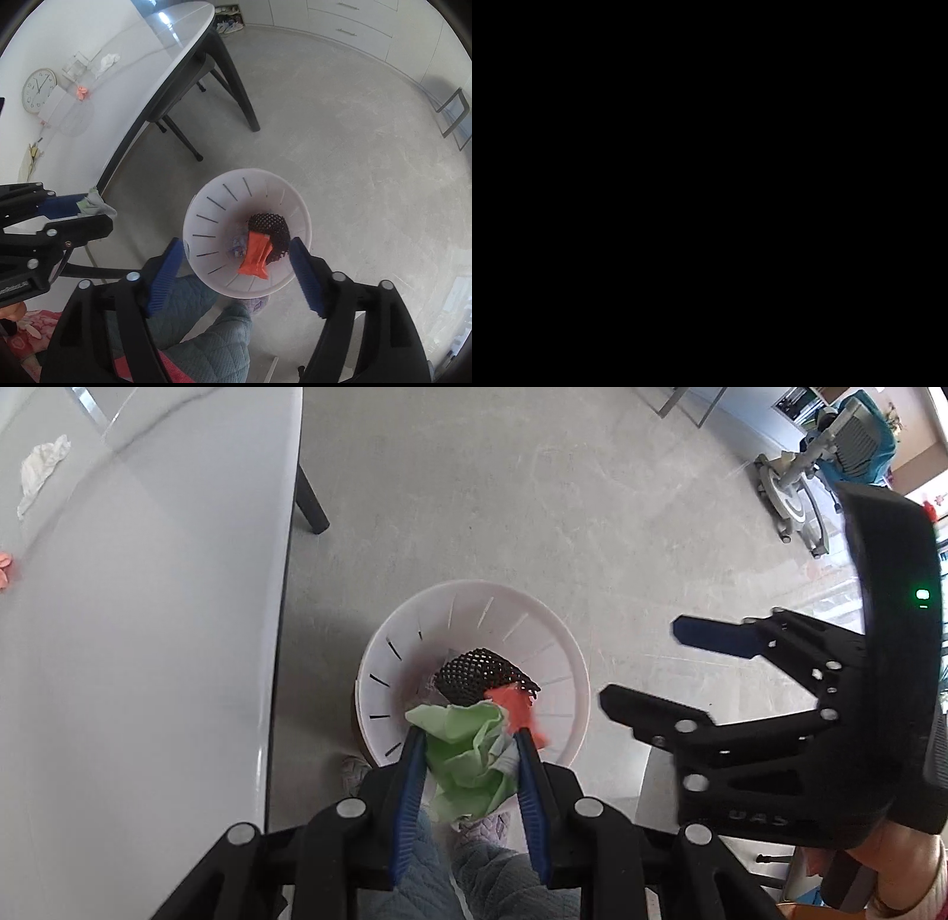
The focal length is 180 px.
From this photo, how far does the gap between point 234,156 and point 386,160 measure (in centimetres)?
86.4

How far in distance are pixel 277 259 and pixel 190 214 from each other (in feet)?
0.778

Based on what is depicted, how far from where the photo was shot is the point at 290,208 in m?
0.383

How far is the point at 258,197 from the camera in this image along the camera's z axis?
18.26 inches

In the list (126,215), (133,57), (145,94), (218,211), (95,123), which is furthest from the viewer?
(126,215)

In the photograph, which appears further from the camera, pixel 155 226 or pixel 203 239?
pixel 155 226

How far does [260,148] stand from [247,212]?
0.518 m

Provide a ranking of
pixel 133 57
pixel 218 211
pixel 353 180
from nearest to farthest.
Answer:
pixel 133 57
pixel 218 211
pixel 353 180

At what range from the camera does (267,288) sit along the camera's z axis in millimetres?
299

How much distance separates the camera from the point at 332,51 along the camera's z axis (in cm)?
102.8

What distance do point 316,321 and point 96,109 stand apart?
3.480 feet

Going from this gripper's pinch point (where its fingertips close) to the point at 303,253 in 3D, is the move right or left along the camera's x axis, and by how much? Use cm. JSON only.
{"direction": "right", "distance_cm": 3.7}

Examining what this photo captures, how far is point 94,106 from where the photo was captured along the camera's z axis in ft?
0.774

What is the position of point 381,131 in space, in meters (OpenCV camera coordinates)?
(0.875, -0.374, 0.779)

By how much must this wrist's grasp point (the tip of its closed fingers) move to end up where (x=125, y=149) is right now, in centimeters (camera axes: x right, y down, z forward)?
(-13.4, -9.1, 5.7)

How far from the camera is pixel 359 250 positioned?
67.5 centimetres

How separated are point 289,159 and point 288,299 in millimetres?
678

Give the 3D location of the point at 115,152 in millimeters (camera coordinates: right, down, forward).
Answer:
(-139, -48, 173)

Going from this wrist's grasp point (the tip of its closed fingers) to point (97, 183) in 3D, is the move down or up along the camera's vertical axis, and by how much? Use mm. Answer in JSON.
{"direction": "up", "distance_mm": 49}

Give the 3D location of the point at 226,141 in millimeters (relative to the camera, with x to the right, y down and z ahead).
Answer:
(-52, -300, 1001)

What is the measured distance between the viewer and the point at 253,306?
706 millimetres

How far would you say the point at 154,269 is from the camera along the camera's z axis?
7.6 cm

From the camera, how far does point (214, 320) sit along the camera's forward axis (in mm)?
747

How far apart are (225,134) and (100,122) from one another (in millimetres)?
859

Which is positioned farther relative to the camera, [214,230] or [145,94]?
[214,230]

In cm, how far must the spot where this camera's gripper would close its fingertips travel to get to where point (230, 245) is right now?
40.2
